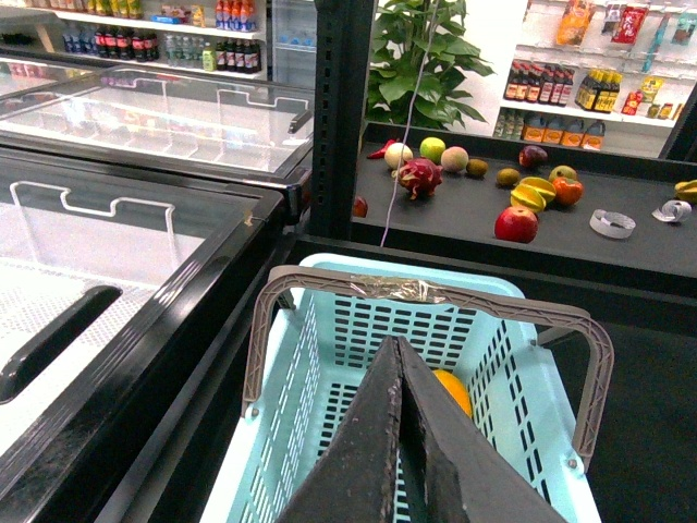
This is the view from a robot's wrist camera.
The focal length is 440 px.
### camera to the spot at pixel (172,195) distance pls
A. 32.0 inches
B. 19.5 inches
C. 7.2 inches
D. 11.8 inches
A. 32.0 inches

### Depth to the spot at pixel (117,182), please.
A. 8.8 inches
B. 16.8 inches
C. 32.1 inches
C. 32.1 inches

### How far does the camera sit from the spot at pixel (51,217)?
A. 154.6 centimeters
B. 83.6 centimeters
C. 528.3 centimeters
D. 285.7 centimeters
B. 83.6 centimeters

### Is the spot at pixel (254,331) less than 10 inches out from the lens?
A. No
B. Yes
A. No

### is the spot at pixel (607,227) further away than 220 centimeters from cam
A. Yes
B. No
B. No

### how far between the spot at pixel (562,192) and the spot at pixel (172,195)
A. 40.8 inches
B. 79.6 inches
A. 40.8 inches

